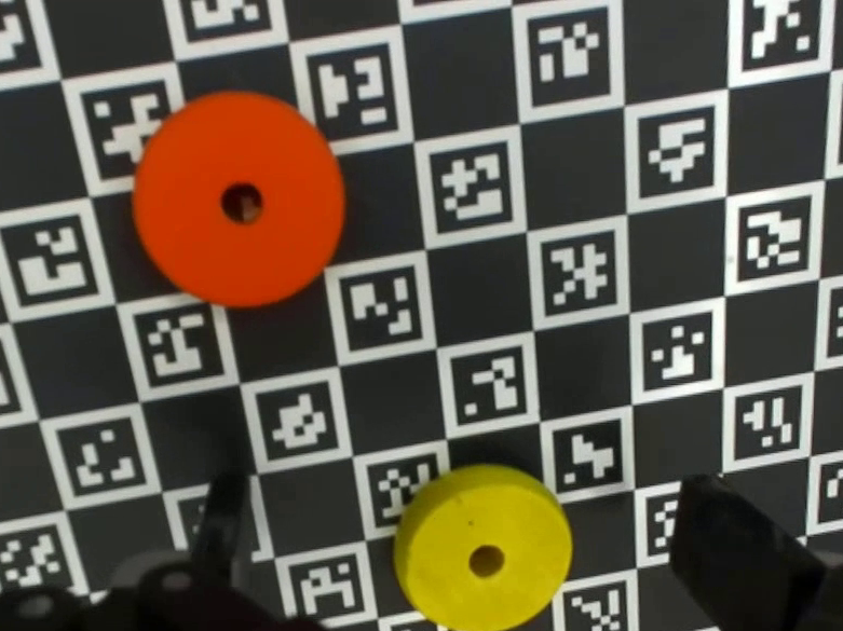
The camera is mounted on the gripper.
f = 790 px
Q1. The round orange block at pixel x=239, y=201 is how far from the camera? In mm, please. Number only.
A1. 144

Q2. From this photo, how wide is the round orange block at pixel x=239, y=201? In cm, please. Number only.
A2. 3.6

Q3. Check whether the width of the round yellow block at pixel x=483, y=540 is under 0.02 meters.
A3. No.

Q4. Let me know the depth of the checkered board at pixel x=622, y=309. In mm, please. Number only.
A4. 160

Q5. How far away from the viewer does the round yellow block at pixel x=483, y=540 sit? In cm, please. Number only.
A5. 16.2

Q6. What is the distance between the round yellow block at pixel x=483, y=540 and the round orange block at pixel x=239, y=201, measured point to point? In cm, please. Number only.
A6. 8.3

